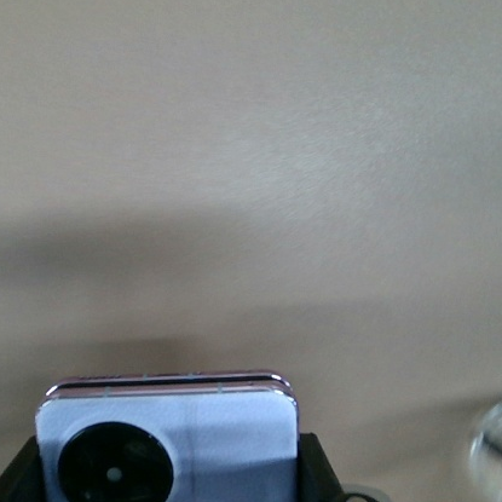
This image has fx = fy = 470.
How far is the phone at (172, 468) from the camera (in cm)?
13.3
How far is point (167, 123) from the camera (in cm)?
20.3
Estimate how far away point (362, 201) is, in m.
0.208
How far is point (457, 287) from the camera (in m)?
0.214
